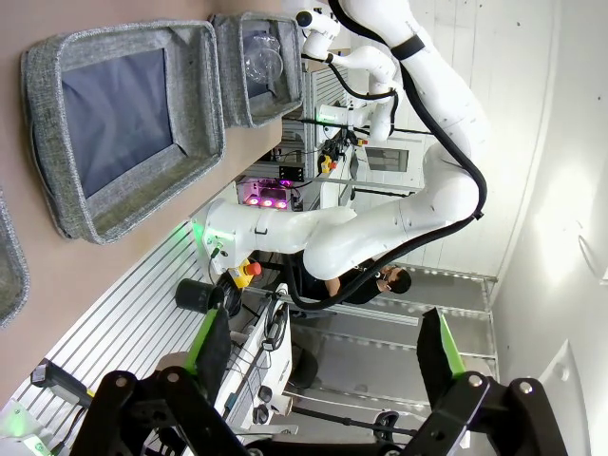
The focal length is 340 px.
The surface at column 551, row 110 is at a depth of 2.5 meters.
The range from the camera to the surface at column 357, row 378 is 3.2 meters.
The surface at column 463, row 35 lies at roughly 2.6 meters from the camera.
